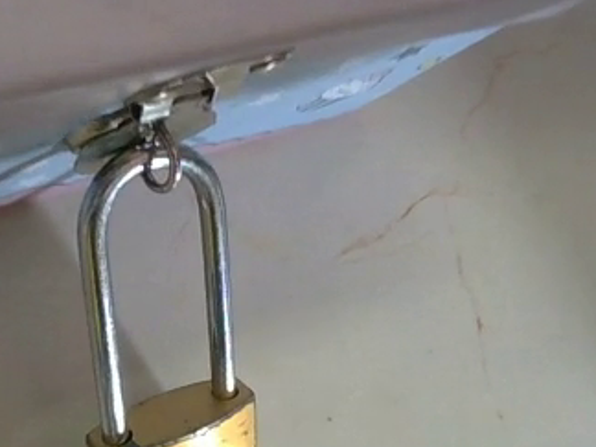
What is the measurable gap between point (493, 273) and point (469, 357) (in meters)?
0.024

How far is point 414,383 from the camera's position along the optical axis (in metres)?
0.174

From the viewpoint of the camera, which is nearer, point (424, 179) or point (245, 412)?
point (245, 412)

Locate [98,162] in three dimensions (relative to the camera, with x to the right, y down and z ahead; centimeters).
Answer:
(-3.0, -0.9, 10.5)

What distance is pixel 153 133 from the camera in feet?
0.329

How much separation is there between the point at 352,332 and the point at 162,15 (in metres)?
0.109

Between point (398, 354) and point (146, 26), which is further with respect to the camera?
point (398, 354)

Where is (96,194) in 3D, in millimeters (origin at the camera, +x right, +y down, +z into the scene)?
(-29, -4, 100)

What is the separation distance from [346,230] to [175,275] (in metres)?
0.045

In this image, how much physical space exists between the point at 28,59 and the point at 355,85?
0.279 feet

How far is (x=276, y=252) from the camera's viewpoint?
0.161m

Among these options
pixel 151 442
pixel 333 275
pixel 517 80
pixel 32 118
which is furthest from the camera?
pixel 517 80

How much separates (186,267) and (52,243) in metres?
0.028

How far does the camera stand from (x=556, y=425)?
0.645 ft

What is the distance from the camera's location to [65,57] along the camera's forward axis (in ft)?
0.214

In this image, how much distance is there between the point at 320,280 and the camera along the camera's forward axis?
0.543 ft

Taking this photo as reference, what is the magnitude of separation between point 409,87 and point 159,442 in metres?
0.117

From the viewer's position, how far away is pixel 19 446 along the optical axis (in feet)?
0.406

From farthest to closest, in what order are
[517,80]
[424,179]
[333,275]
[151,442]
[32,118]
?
[517,80] → [424,179] → [333,275] → [151,442] → [32,118]

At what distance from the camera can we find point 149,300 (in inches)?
5.61

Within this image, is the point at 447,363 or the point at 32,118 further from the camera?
the point at 447,363

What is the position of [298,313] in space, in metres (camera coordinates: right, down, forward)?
(0.000, 0.020, 0.161)

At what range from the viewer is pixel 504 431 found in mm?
186
